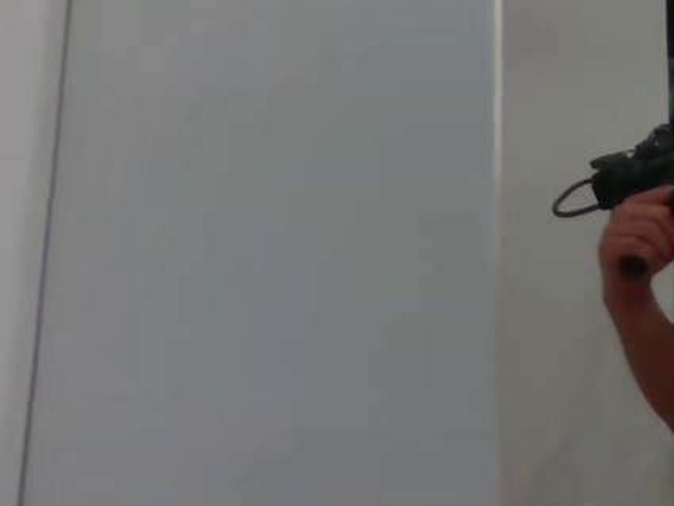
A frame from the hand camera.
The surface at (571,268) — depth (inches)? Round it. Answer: Approximately 59 in.
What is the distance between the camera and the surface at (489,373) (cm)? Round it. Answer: About 74 cm from the camera.
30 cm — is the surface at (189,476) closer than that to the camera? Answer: No.
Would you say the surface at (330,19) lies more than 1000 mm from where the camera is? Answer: No.
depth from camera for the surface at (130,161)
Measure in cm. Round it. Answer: Estimated at 80 cm.
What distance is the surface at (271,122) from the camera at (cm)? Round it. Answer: Approximately 79 cm.
